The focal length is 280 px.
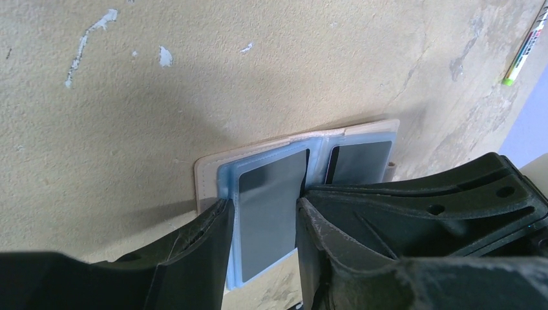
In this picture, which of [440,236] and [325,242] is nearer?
[325,242]

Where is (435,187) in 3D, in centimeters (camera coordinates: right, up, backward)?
(9.5, -1.8, -16.7)

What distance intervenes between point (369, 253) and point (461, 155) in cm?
40.0

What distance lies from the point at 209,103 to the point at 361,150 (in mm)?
132

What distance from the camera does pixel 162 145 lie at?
0.401 ft

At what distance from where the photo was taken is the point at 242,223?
0.168 meters

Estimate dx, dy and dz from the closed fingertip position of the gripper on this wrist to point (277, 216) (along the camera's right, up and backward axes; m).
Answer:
(0.007, -0.014, -0.037)

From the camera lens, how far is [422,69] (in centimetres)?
22.6

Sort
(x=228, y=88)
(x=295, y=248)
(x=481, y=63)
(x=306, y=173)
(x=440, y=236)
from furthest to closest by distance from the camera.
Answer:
(x=481, y=63)
(x=295, y=248)
(x=306, y=173)
(x=440, y=236)
(x=228, y=88)

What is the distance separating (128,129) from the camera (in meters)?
0.111

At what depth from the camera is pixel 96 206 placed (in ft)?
0.382

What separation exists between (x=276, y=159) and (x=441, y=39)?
176 millimetres

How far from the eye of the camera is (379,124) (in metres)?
0.219

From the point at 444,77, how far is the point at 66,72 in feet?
0.929

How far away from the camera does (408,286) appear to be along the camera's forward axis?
1.32 inches

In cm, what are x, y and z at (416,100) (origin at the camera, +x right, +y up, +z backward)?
(12.2, 5.0, -24.3)

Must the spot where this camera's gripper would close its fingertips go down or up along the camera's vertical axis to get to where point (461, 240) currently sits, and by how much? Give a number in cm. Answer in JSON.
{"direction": "down", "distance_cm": 2.0}

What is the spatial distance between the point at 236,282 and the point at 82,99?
143 millimetres

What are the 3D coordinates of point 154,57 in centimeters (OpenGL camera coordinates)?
(-4.7, 3.8, -10.5)

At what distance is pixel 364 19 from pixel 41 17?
0.150 meters

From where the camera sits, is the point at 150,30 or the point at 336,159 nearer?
the point at 150,30

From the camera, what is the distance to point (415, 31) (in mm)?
197

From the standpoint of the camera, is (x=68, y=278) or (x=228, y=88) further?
(x=228, y=88)

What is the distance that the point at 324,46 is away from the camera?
0.152m

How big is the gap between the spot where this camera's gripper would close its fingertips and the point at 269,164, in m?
0.025

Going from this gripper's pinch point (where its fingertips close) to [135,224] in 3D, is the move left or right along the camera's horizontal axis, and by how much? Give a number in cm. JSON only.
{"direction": "left", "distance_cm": 6.0}

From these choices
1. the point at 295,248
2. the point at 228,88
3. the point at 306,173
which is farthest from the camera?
the point at 295,248
